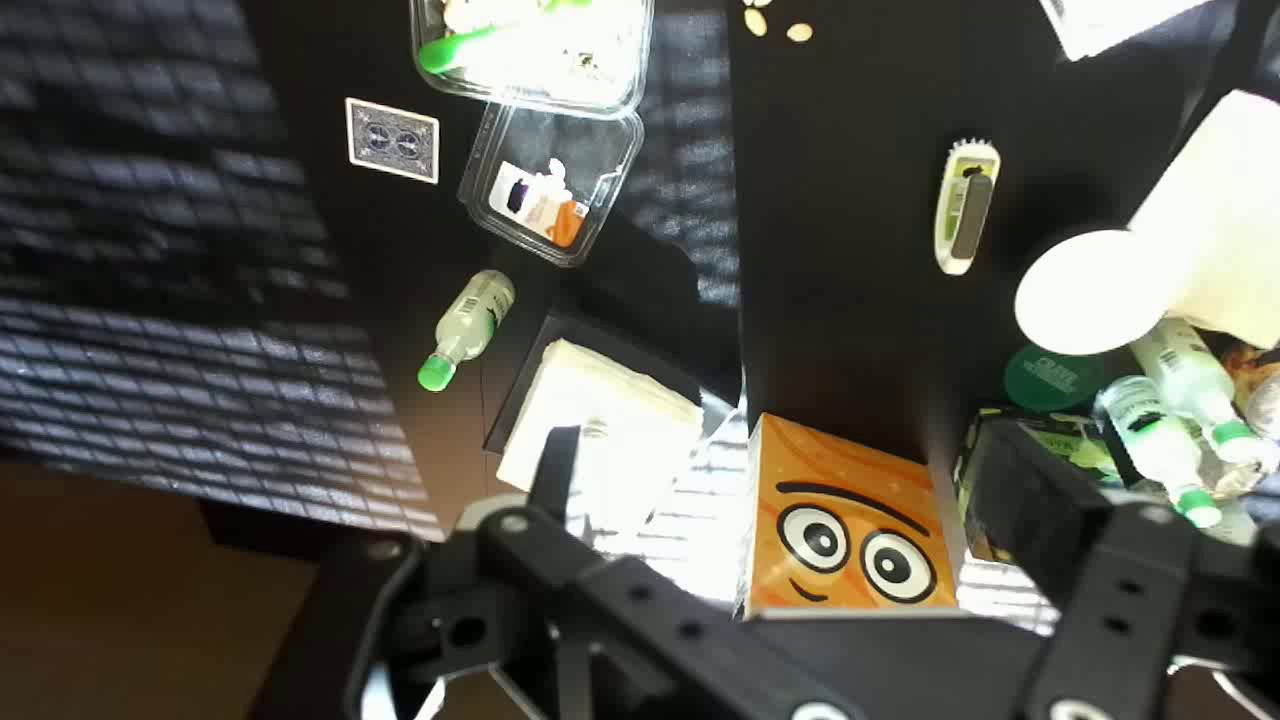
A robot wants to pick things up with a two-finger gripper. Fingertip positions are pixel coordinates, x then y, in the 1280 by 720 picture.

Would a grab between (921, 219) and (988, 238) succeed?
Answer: Yes

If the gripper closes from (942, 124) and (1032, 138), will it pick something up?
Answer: No

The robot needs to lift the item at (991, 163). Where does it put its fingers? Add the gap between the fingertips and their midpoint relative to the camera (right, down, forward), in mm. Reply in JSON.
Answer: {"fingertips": [[923, 186], [1010, 197]], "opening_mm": 69, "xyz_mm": [265, -142, 603]}

